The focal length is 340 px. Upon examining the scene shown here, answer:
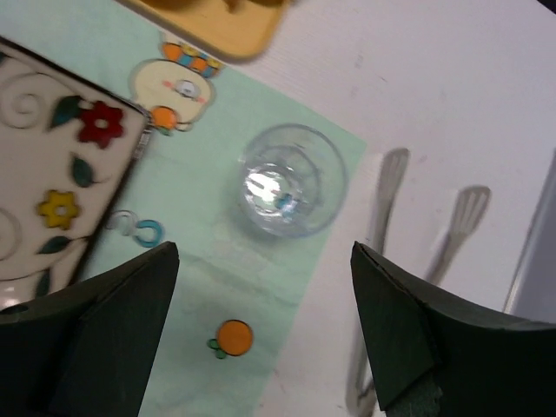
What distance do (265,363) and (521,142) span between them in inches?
15.40

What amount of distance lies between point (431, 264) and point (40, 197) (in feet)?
1.264

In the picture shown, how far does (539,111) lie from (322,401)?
0.424 meters

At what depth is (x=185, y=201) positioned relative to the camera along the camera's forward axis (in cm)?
31.5

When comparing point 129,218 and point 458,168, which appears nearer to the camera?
point 129,218

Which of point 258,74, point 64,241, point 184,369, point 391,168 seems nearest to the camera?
point 64,241

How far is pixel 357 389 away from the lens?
0.351 m

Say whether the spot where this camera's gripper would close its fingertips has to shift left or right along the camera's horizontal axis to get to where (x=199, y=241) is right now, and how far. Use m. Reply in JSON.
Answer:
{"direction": "left", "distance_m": 0.067}

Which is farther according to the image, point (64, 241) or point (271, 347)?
point (271, 347)

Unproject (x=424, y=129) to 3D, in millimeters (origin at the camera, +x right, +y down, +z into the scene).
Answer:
(162, -94, 375)

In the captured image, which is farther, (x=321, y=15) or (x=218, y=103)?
(x=321, y=15)

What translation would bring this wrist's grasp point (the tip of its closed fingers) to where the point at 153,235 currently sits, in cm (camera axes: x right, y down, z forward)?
(-10.7, 0.4, 15.9)

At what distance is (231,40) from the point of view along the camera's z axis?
1.067 ft

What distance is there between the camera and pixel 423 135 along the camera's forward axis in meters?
0.374

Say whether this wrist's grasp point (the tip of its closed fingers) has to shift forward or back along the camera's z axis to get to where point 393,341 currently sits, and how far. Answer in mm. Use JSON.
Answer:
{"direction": "back", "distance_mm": 55}

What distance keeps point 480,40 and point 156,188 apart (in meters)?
0.402

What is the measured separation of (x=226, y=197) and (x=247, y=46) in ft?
0.486

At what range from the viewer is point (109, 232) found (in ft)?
0.985

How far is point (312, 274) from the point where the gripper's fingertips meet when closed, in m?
0.202

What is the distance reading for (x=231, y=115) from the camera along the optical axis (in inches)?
12.87

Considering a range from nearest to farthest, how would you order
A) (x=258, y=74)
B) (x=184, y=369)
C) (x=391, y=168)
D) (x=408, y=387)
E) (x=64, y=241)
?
1. (x=408, y=387)
2. (x=64, y=241)
3. (x=184, y=369)
4. (x=258, y=74)
5. (x=391, y=168)

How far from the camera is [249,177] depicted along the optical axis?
0.328 metres

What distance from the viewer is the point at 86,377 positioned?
0.078 meters

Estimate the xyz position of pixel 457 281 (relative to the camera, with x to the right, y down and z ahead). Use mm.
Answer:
(202, 76, 380)

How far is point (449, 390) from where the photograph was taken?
6.7cm

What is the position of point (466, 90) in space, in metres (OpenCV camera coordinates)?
(0.217, -0.142, 0.388)

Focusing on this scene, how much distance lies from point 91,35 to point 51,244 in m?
0.187
